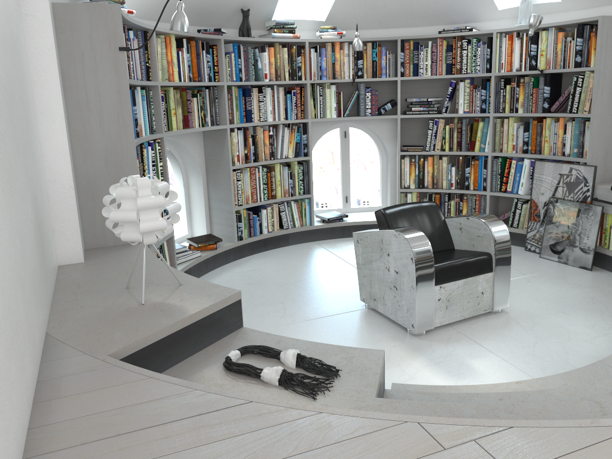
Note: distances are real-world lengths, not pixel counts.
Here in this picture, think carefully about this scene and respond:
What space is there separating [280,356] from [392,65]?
4019 mm

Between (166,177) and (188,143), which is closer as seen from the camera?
(166,177)

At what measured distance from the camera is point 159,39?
13.1ft

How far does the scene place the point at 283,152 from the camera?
5326mm

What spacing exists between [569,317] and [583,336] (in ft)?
0.94

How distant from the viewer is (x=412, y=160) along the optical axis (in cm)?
553

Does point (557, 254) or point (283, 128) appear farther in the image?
point (283, 128)

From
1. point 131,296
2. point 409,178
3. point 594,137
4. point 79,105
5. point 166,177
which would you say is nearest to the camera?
point 131,296

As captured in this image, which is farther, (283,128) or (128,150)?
(283,128)

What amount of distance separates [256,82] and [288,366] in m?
3.49

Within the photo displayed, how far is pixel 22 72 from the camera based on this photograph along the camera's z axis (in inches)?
89.8

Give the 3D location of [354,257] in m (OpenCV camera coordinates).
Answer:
(0.46, 0.42, 5.02)

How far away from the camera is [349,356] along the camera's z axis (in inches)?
82.1

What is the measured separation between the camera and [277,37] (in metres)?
5.03

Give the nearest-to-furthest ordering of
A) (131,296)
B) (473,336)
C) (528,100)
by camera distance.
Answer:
1. (131,296)
2. (473,336)
3. (528,100)

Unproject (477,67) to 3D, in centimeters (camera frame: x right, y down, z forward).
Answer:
(165, -140, 509)

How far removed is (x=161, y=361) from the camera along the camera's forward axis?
6.58ft

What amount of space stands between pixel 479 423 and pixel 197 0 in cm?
413

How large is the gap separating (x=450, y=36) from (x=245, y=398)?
15.0 feet

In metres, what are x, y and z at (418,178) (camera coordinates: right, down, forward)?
(1.18, -0.37, 5.59)

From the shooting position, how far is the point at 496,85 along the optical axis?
16.7 feet

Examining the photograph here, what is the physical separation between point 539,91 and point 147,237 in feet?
13.1

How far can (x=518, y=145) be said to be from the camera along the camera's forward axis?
199 inches
